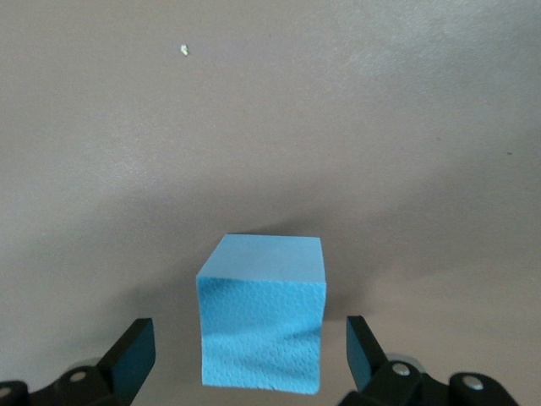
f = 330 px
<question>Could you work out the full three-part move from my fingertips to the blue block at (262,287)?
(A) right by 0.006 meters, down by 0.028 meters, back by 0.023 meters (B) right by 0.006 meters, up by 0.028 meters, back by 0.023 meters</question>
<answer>B</answer>
